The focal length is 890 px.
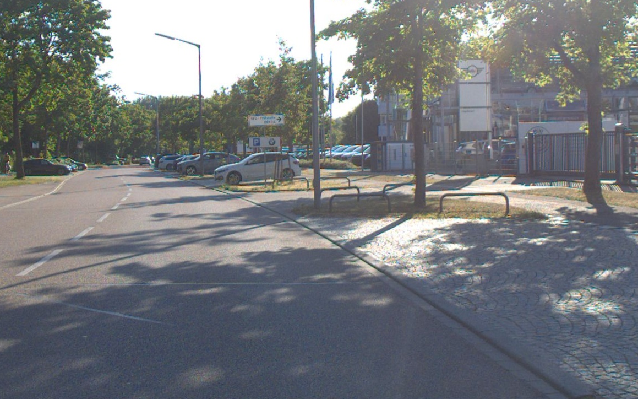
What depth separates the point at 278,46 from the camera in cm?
3960

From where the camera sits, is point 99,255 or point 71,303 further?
point 99,255

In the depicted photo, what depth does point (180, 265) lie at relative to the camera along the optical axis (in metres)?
12.1

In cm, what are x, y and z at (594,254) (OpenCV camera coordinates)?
(364, 68, 1213)

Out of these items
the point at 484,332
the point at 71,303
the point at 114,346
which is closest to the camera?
the point at 114,346

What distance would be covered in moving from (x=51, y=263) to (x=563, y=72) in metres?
16.9

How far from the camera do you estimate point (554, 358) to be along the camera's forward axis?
21.9ft

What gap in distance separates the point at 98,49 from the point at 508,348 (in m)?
52.2

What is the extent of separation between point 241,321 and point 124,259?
514 cm

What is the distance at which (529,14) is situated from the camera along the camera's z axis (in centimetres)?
2247

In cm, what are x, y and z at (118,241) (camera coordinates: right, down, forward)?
(-353, 70, 1547)

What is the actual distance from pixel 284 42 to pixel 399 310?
31746mm

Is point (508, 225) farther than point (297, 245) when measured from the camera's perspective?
Yes

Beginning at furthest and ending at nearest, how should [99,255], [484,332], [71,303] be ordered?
1. [99,255]
2. [71,303]
3. [484,332]

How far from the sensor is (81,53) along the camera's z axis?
60153 millimetres

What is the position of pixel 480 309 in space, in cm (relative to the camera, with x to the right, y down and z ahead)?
(154, 100, 871)

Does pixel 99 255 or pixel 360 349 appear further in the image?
pixel 99 255

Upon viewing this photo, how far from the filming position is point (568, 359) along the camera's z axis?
667 cm

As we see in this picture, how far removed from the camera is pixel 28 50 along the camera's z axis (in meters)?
53.0

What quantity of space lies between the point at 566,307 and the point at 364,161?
167 ft

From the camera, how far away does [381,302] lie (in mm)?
9176

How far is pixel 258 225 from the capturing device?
19.2 m

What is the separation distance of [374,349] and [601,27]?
1704 centimetres
